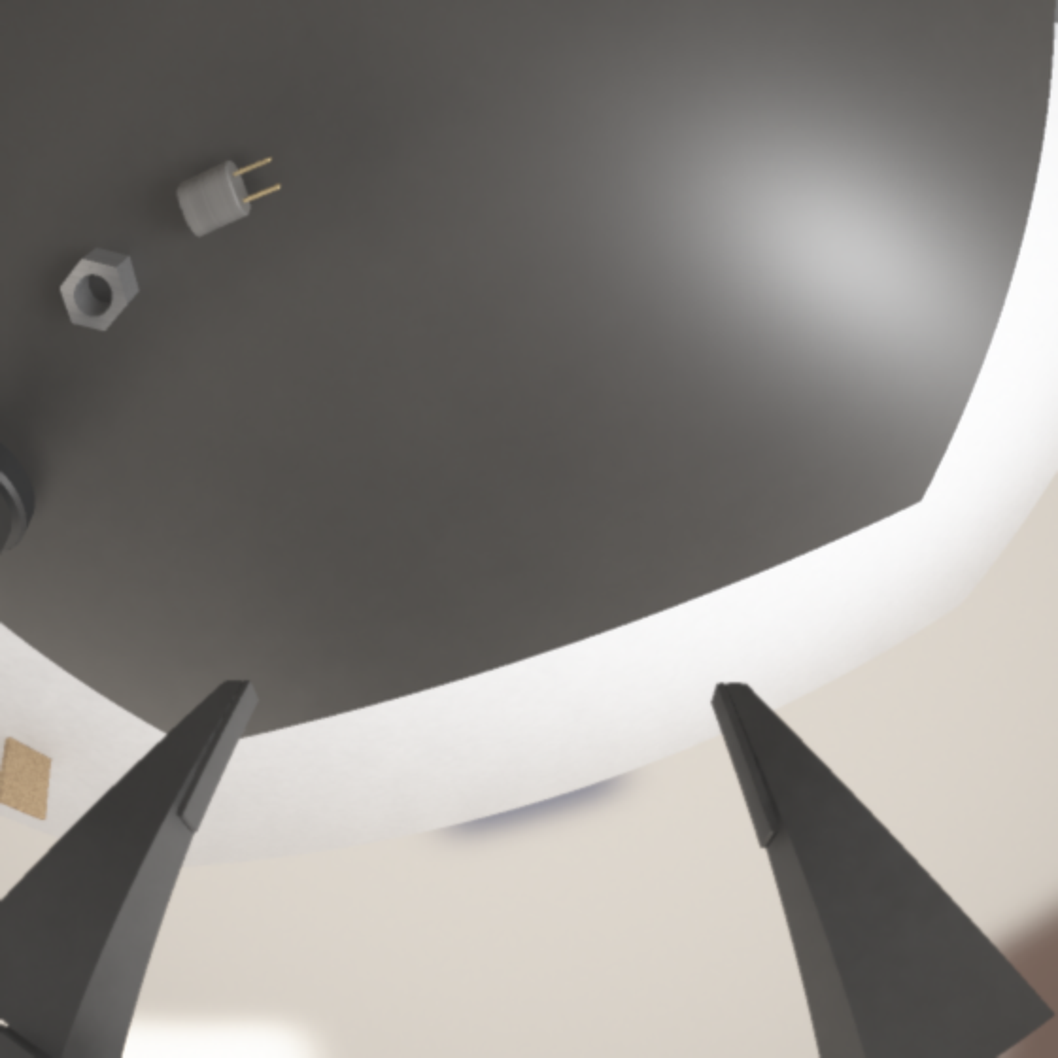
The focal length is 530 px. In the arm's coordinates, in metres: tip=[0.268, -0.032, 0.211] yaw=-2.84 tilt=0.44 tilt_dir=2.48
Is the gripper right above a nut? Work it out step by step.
Nut: at (84, 297)
Where the gripper would land: (390, 282)
Gap right in the picture: about -0.146 m
Gap up in the picture: about 0.040 m, after correcting for the viewing angle (in raw pixels, the point is below the landing spot)
Picture right, in the arm's axes = (cos(yaw), sin(yaw)) = (cos(-2.84), sin(-2.84)) = (-0.955, -0.297)
Picture up, in the arm's axes = (-sin(yaw), cos(yaw)) = (0.297, -0.955)
Move = gap right * picture right + gap up * picture up = -0.146 * (-0.955, -0.297) + 0.040 * (0.297, -0.955) = (0.151, 0.005) m
Goal = tip + move = (0.268, -0.032) + (0.151, 0.005) = (0.419, -0.027) m
Length of the move = sqrt(0.151^2 + 0.005^2) = 0.151 m
Lined up (within 0.02 m)? 0.151 >= 0.02, so no
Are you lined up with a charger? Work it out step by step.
Charger: at (216, 197)
Where the gripper would land: (390, 282)
Gap right in the picture: about -0.065 m
Gap up in the picture: about 0.064 m
Picture right, in the arm's axes = (cos(yaw), sin(yaw)) = (cos(-2.84), sin(-2.84)) = (-0.955, -0.297)
Picture up, in the arm's axes = (-sin(yaw), cos(yaw)) = (0.297, -0.955)
Move = gap right * picture right + gap up * picture up = -0.065 * (-0.955, -0.297) + 0.064 * (0.297, -0.955) = (0.081, -0.042) m
Goal = tip + move = (0.268, -0.032) + (0.081, -0.042) = (0.349, -0.074) m
Length of the move = sqrt(0.081^2 + (-0.042)^2) = 0.091 m
Lined up (within 0.02 m)? 0.091 >= 0.02, so no
